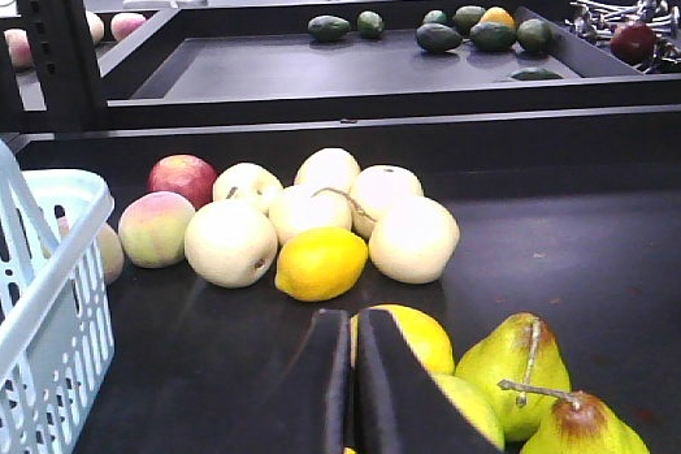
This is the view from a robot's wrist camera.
The apple at x=230, y=243 measures 3.4 inches across.
In terms of distance to the camera, between the basket at x=22, y=321 and the apple at x=230, y=243 the larger belongs to the apple.
